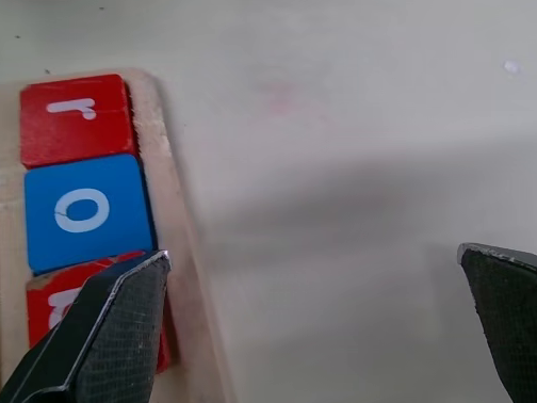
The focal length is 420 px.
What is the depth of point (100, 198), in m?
0.111
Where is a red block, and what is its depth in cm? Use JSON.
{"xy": [76, 119], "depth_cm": 12.1}
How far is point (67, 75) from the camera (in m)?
0.138
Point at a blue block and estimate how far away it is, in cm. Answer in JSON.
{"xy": [85, 206], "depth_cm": 10.9}
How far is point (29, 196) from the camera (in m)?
0.109
